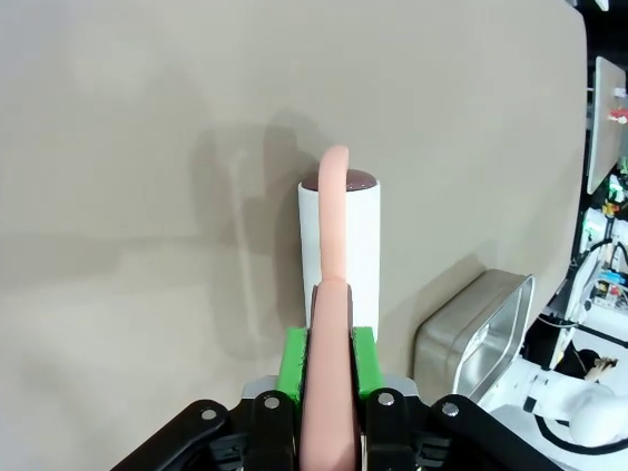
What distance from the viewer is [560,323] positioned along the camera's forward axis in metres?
1.696

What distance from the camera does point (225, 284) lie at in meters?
0.208

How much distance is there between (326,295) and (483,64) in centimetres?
30.1

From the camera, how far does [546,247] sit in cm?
63.0

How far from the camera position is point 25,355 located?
0.140 metres

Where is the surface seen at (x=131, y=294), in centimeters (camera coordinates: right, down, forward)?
(-8.4, 2.7, 17.3)

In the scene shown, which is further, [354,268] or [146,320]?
[354,268]

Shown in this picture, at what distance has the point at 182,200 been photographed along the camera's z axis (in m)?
0.180

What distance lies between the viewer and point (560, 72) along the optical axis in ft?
1.681

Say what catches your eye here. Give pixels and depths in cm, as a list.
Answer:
- pan (476,332): 32.7 cm

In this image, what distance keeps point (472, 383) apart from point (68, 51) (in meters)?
0.470

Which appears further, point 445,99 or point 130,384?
point 445,99

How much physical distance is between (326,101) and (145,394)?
188 millimetres

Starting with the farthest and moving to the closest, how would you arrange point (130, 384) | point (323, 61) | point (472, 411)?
1. point (323, 61)
2. point (130, 384)
3. point (472, 411)

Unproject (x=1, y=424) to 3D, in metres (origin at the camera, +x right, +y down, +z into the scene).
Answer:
(-0.146, 0.087, 0.133)

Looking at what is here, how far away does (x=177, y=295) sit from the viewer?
7.47 inches

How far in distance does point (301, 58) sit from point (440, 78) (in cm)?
14.1

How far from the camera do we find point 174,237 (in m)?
0.182
